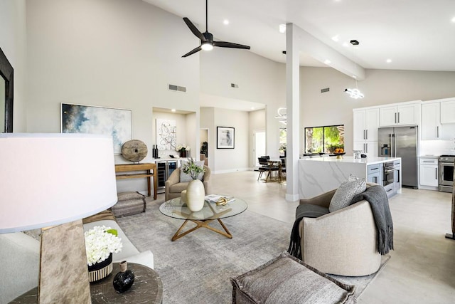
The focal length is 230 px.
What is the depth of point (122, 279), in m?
1.147
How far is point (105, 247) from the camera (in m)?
1.223
